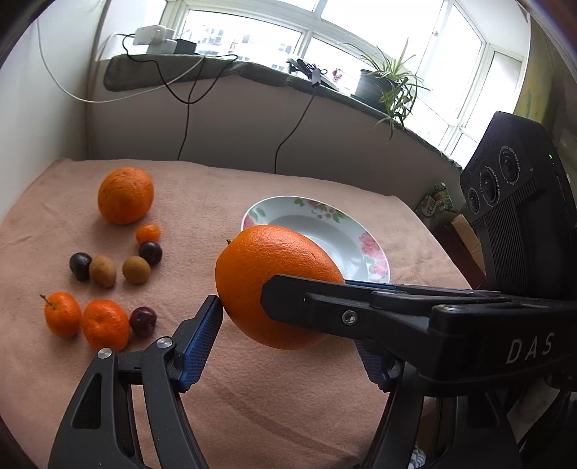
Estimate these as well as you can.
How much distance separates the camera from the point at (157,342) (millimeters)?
approximately 70 millimetres

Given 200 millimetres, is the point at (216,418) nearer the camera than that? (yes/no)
yes

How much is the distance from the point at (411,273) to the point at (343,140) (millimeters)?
approximately 403 millimetres

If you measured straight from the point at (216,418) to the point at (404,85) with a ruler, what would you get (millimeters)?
approximately 780 millimetres

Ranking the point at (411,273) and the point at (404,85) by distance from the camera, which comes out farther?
the point at (404,85)

